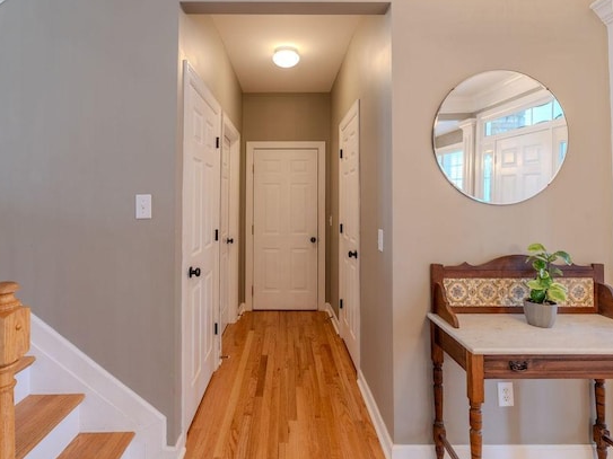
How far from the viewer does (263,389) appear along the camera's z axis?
2.43 meters

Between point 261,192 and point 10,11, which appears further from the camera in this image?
point 261,192

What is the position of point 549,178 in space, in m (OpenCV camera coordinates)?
(1.19, -0.25, 1.78)

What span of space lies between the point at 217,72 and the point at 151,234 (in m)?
1.57

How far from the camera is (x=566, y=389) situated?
1.79m

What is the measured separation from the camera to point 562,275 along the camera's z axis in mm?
1713

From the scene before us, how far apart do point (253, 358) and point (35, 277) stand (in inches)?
68.8

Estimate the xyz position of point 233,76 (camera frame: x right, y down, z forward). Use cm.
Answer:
(-73, -152, 348)

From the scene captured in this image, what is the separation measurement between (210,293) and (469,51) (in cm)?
215

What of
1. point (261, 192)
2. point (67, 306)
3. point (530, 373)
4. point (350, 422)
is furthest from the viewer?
point (261, 192)

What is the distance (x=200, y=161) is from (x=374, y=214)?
1124 mm

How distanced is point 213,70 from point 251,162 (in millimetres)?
1664

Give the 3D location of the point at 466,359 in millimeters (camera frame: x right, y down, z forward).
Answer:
(612, 498, 1370)

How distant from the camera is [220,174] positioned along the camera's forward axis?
2888 millimetres

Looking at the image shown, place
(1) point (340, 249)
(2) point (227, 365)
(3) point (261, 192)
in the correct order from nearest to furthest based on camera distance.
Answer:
(2) point (227, 365) < (1) point (340, 249) < (3) point (261, 192)

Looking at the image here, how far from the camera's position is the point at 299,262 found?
4286 mm

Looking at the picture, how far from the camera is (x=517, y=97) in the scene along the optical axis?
179cm

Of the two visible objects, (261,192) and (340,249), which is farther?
(261,192)

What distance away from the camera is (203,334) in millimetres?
2320

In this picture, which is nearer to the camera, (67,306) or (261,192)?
(67,306)

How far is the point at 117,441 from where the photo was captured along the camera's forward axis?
162 centimetres

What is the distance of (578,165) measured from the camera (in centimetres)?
180

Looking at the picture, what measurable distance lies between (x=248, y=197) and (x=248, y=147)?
23.7 inches
